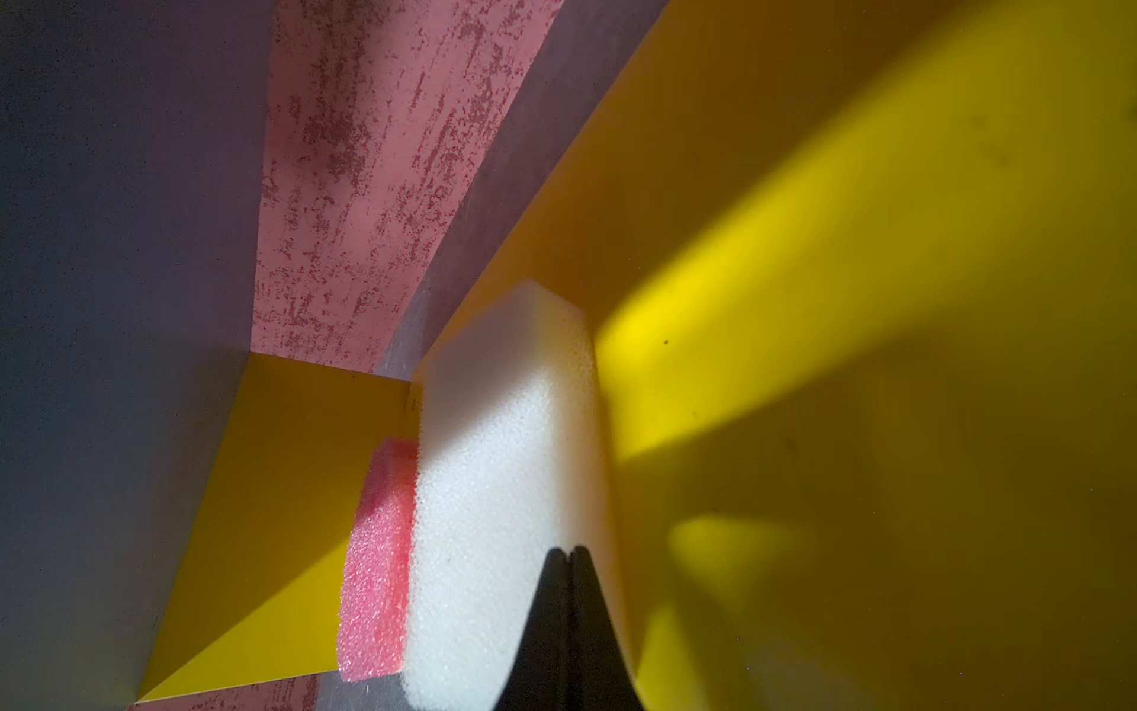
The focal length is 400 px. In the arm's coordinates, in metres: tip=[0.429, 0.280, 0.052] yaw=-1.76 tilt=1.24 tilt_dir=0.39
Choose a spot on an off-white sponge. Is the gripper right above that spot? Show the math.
Off-white sponge: at (492, 492)
Spot straight below the gripper: (625, 570)
Error right in the picture ≈ -0.024 m
Error up in the picture ≈ 0.019 m
Picture right, in the arm's axes = (cos(yaw), sin(yaw)) = (cos(-1.76), sin(-1.76)) = (-0.188, -0.982)
Picture up, in the arm's axes = (-sin(yaw), cos(yaw)) = (0.982, -0.188)
Move = error right · picture right + error up · picture up = -0.024 · (-0.188, -0.982) + 0.019 · (0.982, -0.188) = (0.023, 0.020) m
New position = tip + move = (0.429, 0.280) + (0.023, 0.020) = (0.452, 0.300) m
Distance to move = √(0.023² + 0.020²) = 0.030 m
Lined up (within 0.02 m)? 0.030 ≥ 0.02, so no
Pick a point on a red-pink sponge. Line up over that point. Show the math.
Red-pink sponge: at (375, 554)
Spot straight below the gripper: (625, 570)
Error right in the picture ≈ -0.128 m
Error up in the picture ≈ 0.003 m
Picture right, in the arm's axes = (cos(yaw), sin(yaw)) = (cos(-1.76), sin(-1.76)) = (-0.188, -0.982)
Picture up, in the arm's axes = (-sin(yaw), cos(yaw)) = (0.982, -0.188)
Move = error right · picture right + error up · picture up = -0.128 · (-0.188, -0.982) + 0.003 · (0.982, -0.188) = (0.027, 0.125) m
New position = tip + move = (0.429, 0.280) + (0.027, 0.125) = (0.456, 0.405) m
Distance to move = √(0.027² + 0.125²) = 0.128 m
Lined up already (within 0.02 m)? 0.128 ≥ 0.02, so no
